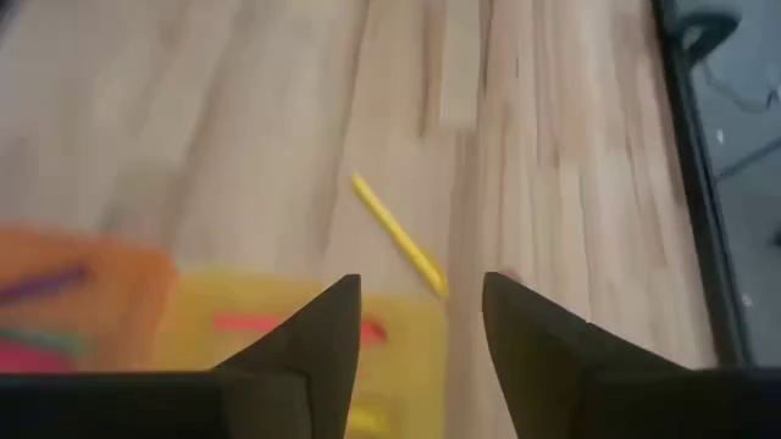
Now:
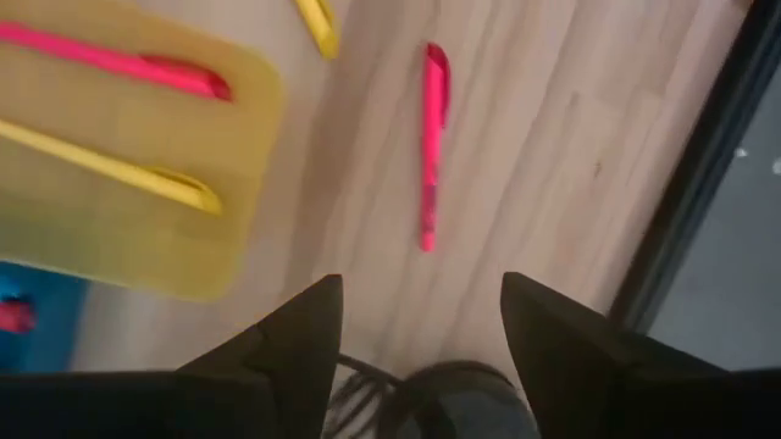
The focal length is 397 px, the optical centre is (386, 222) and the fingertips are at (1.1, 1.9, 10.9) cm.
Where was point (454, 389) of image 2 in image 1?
out of view
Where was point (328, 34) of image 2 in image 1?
[442, 283]
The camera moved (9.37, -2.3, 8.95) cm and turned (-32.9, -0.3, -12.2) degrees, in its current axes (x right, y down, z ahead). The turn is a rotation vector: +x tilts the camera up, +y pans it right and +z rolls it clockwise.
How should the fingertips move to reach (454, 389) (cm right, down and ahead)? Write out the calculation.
Match in image 1: out of view, so can't triangulate
Depth ≈ 29.7 cm
Right of the camera = (x - centre x) * depth / focal length = (454 - 386) * 29.7 / 397 = 5.1 cm
Down from the camera = (y - centre y) * depth / focal length = (389 - 222) * 29.7 / 397 = 12.5 cm
From the fingertips = (right, down, depth) - fingertips = (5.1, 12.5, 29.7) - (1.1, 1.9, 10.9) = (4.0, 10.6, 18.8) cm
Between the fingers? no
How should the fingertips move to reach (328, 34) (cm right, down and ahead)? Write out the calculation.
Match in image 1: (442, 283)
Lens distortion: small
Corrected for the turn = (442, 283) rotated by (32.9, 0.3, 12.2) degrees = (459, 58)
Parallax in x = 459 - 328 = 131 px
Pixels from centre = 459 - 386 = 73 px
Depth = (focal length * move right - pixels from centre * move ahead) / parallax = (397 * 9.37 - 73 * 8.95) / 131 = (3719.89 - 653.35) / 131 = 3066.54 / 131 = 23.4 cm
Right of the camera = (x - centre x) * depth / focal length = (328 - 386) * 23.4 / 397 = -3.4 cm
Down from the camera = (y - centre y) * depth / focal length = (34 - 222) * 23.4 / 397 = -11.1 cm
From the fingertips = (right, down, depth) - fingertips = (-3.4, -11.1, 23.4) - (1.1, 1.9, 10.9) = (-4.5, -13.0, 12.5) cm
Between the fingers? no
